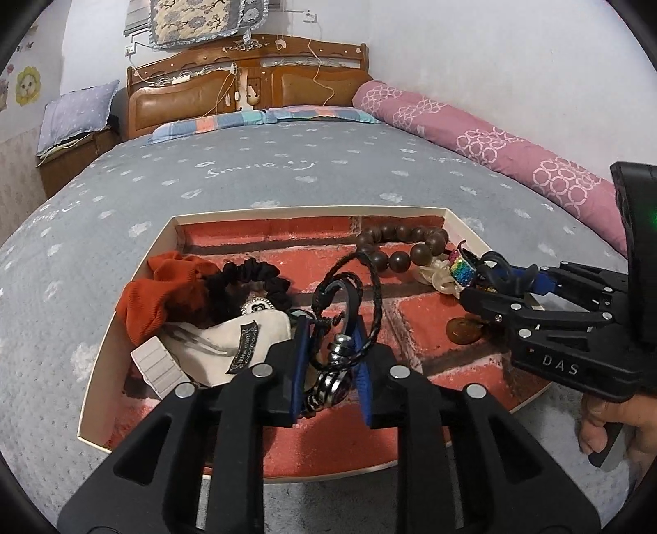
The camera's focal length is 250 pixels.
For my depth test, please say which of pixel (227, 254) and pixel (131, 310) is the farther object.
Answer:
pixel (227, 254)
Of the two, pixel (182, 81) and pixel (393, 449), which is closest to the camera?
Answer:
pixel (393, 449)
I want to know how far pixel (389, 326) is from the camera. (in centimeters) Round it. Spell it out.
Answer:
eighteen centimetres
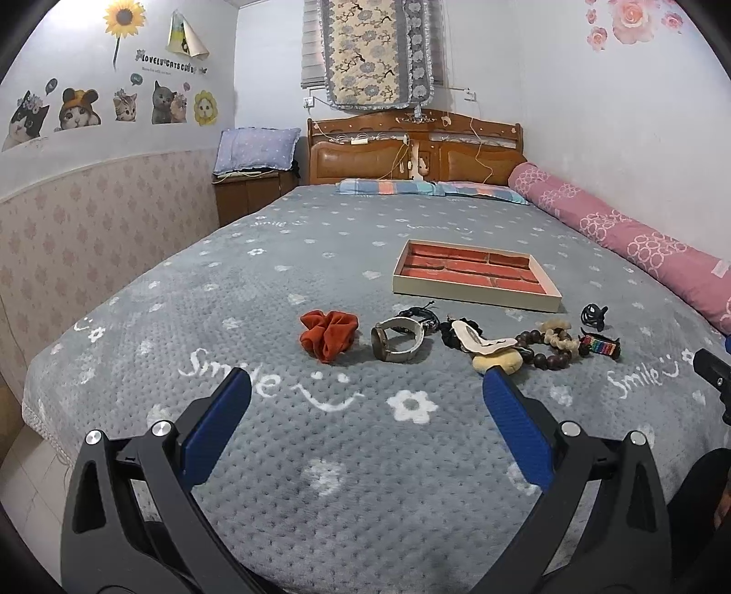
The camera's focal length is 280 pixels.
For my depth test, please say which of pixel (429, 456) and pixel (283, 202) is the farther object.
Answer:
pixel (283, 202)
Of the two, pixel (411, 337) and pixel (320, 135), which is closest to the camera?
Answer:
pixel (411, 337)
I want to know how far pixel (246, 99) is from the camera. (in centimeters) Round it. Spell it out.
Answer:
one hundred ninety-four centimetres
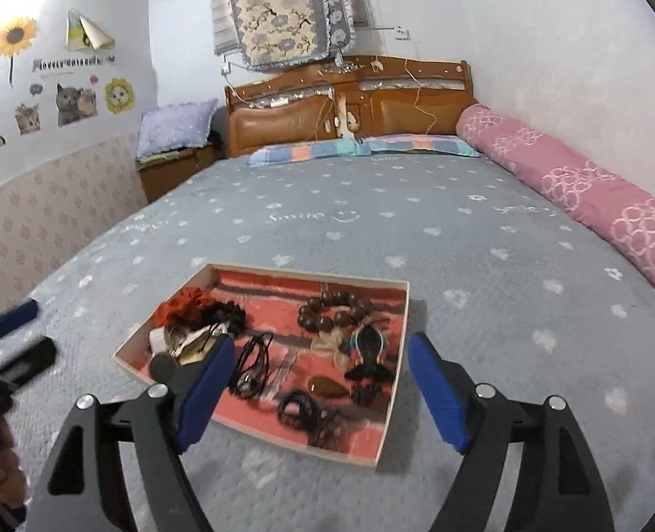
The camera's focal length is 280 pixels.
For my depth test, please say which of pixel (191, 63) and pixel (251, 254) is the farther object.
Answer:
pixel (191, 63)
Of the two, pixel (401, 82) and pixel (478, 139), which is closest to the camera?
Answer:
pixel (478, 139)
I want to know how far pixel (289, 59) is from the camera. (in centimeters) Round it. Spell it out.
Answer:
one hundred forty-nine centimetres
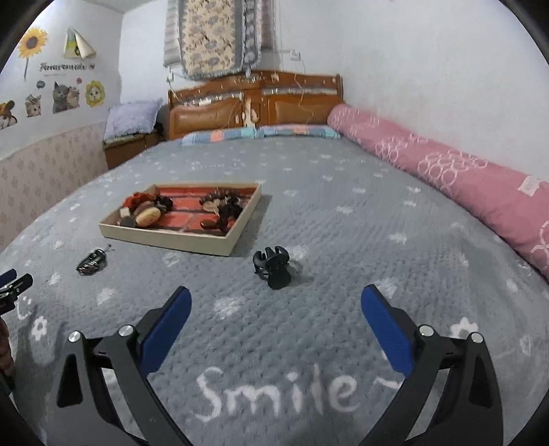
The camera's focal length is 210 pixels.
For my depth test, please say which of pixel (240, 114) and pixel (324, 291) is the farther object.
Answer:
pixel (240, 114)
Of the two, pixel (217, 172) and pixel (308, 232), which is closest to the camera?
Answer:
pixel (308, 232)
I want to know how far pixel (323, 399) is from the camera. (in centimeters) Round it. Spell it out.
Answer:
thirteen centimetres
